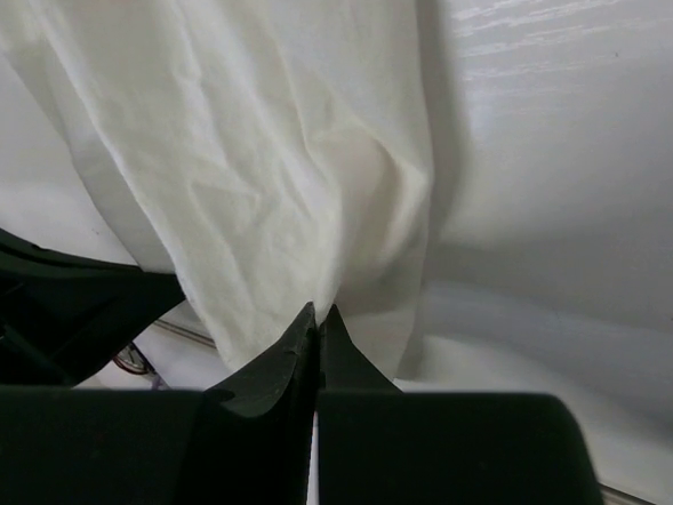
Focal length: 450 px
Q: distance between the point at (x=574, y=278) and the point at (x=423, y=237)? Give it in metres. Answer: 0.042 metres
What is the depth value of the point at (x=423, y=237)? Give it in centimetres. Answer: 13.3 centimetres
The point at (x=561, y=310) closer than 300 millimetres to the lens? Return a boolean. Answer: true
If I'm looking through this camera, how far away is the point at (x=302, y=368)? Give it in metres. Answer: 0.094 metres
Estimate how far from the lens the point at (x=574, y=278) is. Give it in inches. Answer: 4.4 inches
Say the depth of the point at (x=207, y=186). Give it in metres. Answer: 0.160 metres
